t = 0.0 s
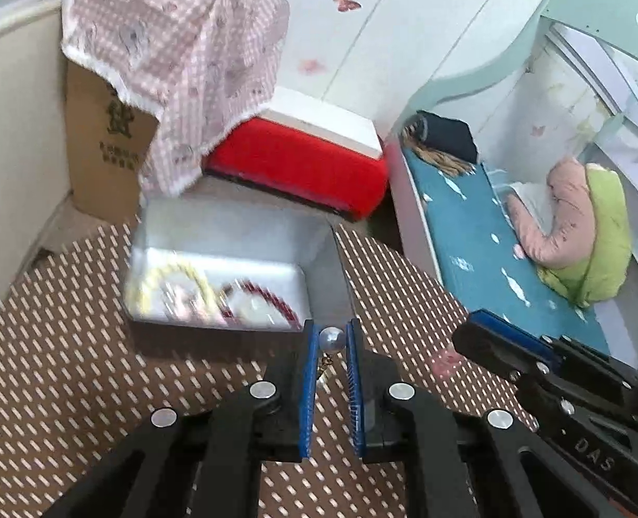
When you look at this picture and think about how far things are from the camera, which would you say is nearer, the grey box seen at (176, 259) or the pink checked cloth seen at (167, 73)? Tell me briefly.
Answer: the grey box
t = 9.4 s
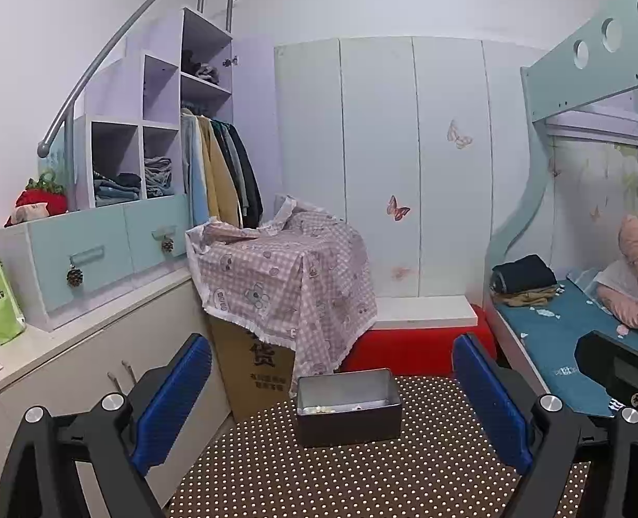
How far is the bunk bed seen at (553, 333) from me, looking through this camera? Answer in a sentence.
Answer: The camera is 1.047 m from the bunk bed seen at (553, 333).
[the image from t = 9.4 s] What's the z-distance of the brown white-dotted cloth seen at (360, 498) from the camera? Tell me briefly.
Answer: Close to 0.306 m.
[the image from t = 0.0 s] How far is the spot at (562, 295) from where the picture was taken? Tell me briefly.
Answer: 1.146 m.
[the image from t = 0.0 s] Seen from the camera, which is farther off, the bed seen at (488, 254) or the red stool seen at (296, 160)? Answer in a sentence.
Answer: The red stool is the farther one.
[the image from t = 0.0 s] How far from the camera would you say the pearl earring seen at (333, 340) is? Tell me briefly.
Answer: About 0.113 m from the camera.
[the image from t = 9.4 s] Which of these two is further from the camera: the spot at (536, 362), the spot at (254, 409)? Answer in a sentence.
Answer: My answer is the spot at (254, 409).
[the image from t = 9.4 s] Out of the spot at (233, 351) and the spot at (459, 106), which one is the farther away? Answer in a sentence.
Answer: It would be the spot at (459, 106).
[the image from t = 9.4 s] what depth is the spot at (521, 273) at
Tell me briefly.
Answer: 1.359 m.
